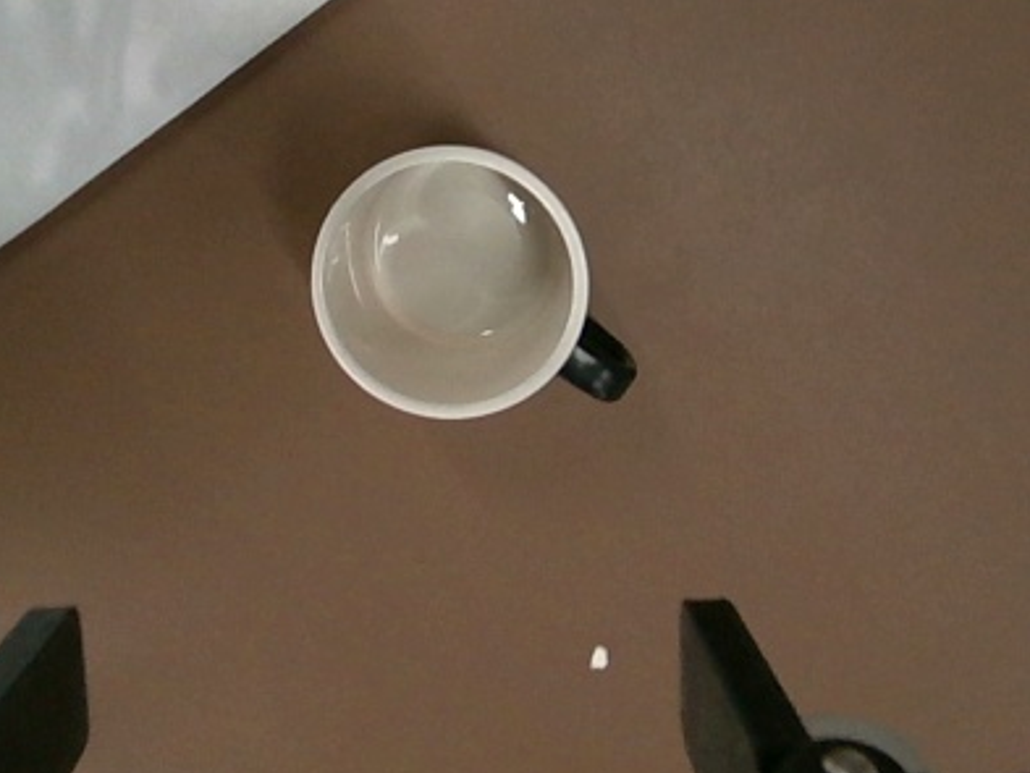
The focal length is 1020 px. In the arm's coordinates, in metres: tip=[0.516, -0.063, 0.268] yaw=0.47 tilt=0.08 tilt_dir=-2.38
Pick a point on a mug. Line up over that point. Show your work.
Mug: pixel (449, 258)
Where the gripper would land: (471, 299)
Gap right in the picture ≈ -0.009 m
Gap up in the picture ≈ 0.017 m
Picture right, in the arm's axes = (cos(yaw), sin(yaw)) = (cos(0.47), sin(0.47)) = (0.892, 0.453)
Picture up, in the arm's axes = (-sin(yaw), cos(yaw)) = (-0.453, 0.892)
Move = gap right * picture right + gap up * picture up = -0.009 * (0.892, 0.453) + 0.017 * (-0.453, 0.892) = (-0.016, 0.011) m
Goal = tip + move = (0.516, -0.063) + (-0.016, 0.011) = (0.500, -0.052) m
Length of the move = sqrt((-0.016)^2 + 0.011^2) = 0.019 m
Lined up before moving (within 0.02 m)? 0.019 < 0.02, so yes
